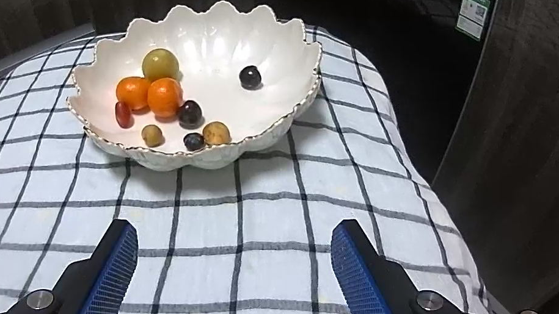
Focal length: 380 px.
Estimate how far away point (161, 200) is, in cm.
35.3
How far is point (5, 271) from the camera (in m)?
0.29
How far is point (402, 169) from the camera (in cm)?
34.5
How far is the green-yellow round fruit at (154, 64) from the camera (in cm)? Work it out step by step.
True size: about 4.6 cm
Edge pixels: (141, 65), (178, 63)
Size in the image = sqrt((178 - 141)^2 + (65 - 63)^2) = 37 px
Depth = focal length * true size / size in the image = 380 * 4.6 / 37 = 47.2 cm
